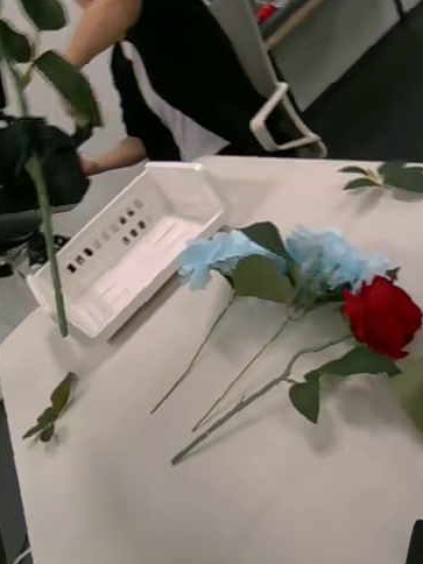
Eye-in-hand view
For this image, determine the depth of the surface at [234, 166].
Roughly 105.3 centimeters.
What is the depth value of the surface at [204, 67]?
Roughly 135.0 centimeters.
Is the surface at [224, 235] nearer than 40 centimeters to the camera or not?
Nope.
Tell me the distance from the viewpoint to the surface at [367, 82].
Roughly 283.2 centimeters.
